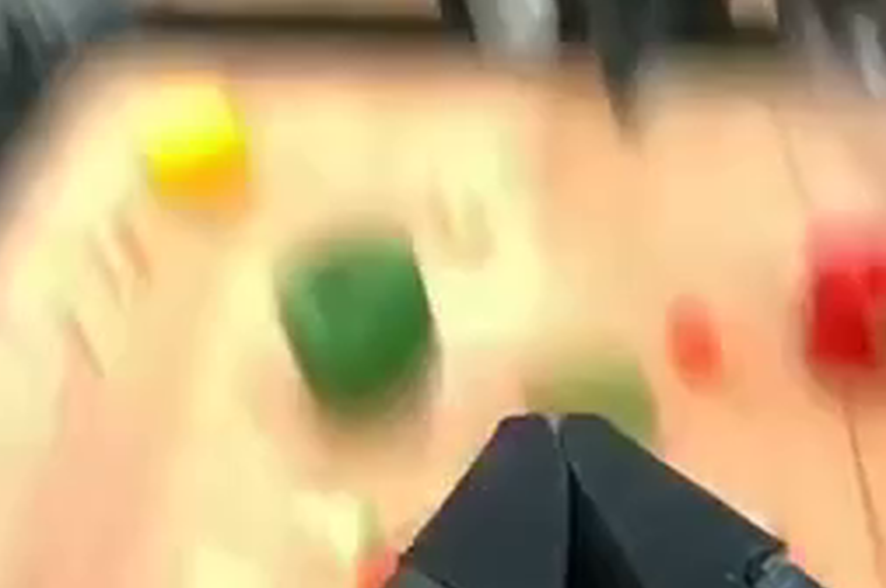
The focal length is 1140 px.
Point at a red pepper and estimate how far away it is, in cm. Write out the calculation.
Pixel: (873, 274)
Edge pixels: (875, 236), (875, 372)
Size in the image = 372 - 236 = 136 px
True size ≈ 6.6 cm
Distance from the camera = focal length * true size / size in the image = 1140 * 6.6 / 136 = 55.3 cm
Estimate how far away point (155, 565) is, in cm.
49.4
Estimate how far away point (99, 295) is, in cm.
61.4
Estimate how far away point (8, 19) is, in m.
0.79
